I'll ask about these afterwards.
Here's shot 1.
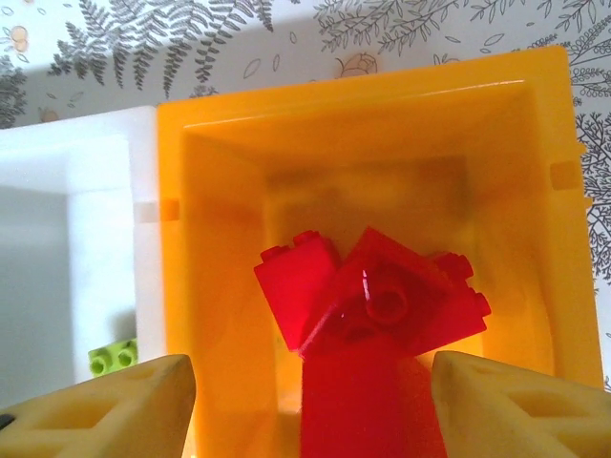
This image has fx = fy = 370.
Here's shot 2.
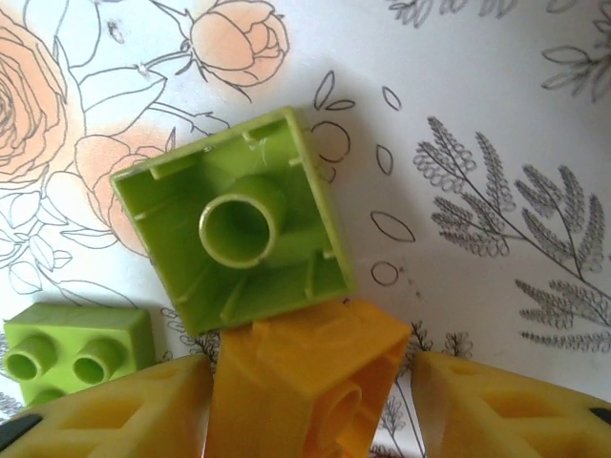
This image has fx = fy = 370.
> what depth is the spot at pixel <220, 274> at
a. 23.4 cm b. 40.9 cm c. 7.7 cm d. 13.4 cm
c. 7.7 cm
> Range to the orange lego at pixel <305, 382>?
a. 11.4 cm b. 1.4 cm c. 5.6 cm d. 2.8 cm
c. 5.6 cm
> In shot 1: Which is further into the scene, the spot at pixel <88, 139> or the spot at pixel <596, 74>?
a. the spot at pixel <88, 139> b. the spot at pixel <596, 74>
b. the spot at pixel <596, 74>
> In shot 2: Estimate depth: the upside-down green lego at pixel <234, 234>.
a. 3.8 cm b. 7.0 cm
b. 7.0 cm
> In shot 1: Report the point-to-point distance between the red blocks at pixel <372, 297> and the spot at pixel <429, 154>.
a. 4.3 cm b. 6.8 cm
b. 6.8 cm
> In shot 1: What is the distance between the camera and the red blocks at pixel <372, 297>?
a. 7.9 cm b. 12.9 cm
b. 12.9 cm
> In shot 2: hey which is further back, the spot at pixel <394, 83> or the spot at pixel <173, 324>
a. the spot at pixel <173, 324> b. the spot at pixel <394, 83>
a. the spot at pixel <173, 324>
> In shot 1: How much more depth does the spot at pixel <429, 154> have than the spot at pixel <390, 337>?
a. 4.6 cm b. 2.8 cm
b. 2.8 cm
